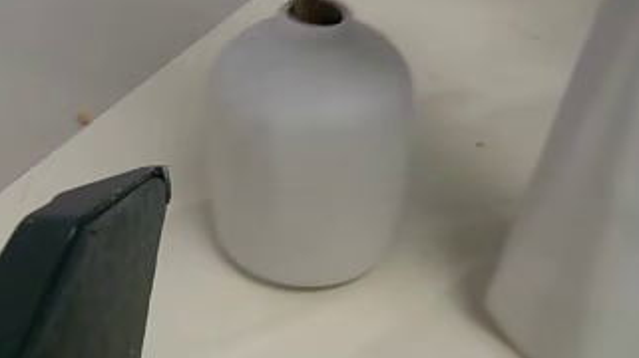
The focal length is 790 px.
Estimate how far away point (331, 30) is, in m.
0.247
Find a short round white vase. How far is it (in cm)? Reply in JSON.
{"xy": [311, 104], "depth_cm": 24.7}
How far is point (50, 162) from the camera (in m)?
0.331
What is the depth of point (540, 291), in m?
0.244
